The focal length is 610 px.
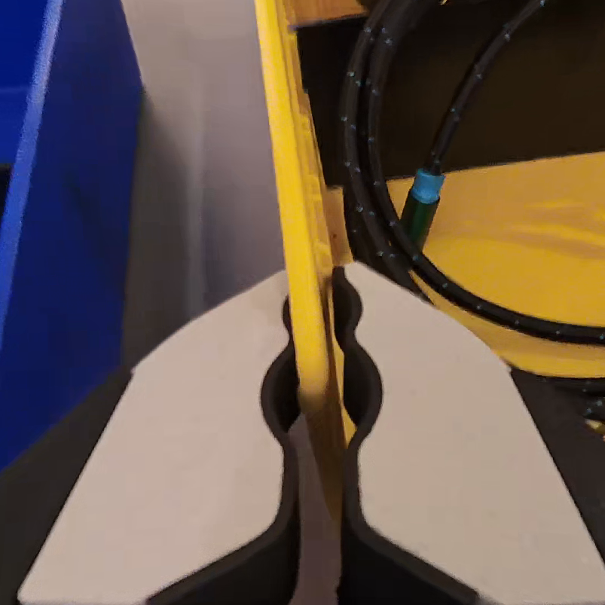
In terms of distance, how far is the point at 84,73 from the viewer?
7.99 inches

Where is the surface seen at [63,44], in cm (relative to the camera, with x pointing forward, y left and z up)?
(18.0, 6.8, 7.4)

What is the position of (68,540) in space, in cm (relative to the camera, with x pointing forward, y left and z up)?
(6.9, 2.6, -2.7)

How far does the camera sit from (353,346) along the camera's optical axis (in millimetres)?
101

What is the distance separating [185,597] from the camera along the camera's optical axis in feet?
0.209

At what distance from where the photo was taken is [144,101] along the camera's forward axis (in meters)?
0.308

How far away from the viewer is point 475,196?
244 mm

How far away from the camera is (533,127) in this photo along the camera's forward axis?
9.28 inches

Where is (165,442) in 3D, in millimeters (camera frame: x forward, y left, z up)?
(82, 18, -19)

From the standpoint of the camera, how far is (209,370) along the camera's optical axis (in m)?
0.096

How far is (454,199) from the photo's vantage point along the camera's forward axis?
0.244m

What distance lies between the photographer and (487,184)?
0.246 meters
